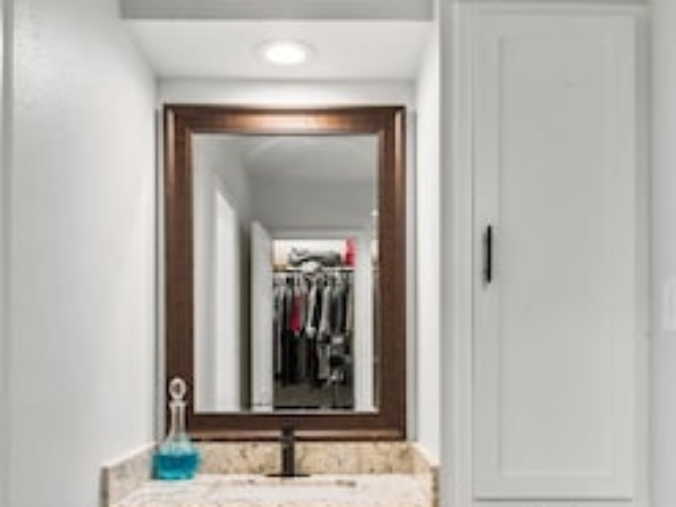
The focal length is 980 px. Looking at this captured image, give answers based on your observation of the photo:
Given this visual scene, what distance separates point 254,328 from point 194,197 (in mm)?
490

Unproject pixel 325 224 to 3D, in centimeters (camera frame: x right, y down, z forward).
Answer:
(-4, -9, 338)

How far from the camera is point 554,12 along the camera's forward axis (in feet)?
8.62

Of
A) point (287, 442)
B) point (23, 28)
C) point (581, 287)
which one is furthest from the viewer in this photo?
point (287, 442)

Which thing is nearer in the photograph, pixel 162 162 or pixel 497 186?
pixel 497 186

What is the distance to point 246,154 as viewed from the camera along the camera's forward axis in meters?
3.43

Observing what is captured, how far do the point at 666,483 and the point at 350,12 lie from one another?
1565 mm

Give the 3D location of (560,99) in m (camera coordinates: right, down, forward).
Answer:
(0.58, -0.39, 2.60)

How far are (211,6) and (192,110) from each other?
0.57 meters

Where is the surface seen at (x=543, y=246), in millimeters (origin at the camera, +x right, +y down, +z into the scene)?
(535, -13, 2559)

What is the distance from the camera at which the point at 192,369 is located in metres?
3.29

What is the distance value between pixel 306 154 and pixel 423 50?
22.1 inches

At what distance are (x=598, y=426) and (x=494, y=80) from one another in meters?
0.94

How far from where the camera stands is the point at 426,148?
10.2 feet

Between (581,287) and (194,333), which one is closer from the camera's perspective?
(581,287)

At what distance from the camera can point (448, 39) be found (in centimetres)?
265

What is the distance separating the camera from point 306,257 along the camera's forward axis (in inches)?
132

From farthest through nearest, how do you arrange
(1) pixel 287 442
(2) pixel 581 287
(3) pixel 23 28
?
(1) pixel 287 442
(2) pixel 581 287
(3) pixel 23 28

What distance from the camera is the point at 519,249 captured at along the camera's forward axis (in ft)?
8.41

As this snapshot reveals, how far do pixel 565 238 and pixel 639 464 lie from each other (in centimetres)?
62

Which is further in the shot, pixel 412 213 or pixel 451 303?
pixel 412 213

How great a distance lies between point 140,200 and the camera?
10.2 ft

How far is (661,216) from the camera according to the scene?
2.48 m
